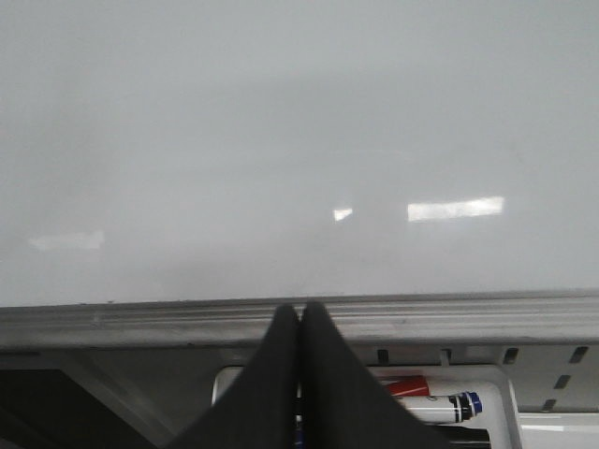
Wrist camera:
the point at (558, 268) vs the point at (147, 260) nearer = point at (558, 268)
distance the point at (214, 160) to the point at (367, 226) (cm) = 6.9
camera range to the point at (214, 160) (cm) = 19.1
